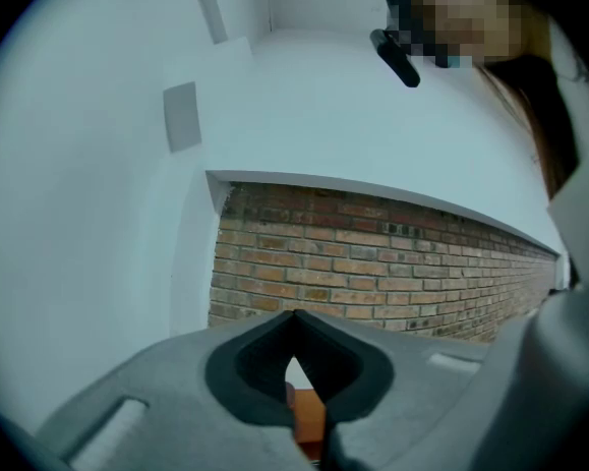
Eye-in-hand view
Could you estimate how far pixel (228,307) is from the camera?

54.9 centimetres

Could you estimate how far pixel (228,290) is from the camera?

56.1 centimetres

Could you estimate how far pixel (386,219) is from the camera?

60.3 centimetres

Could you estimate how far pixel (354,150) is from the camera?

49.1 centimetres

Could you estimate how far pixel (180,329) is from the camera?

39.4 centimetres

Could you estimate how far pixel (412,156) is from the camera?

49.1 centimetres

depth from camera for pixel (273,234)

59.8 centimetres

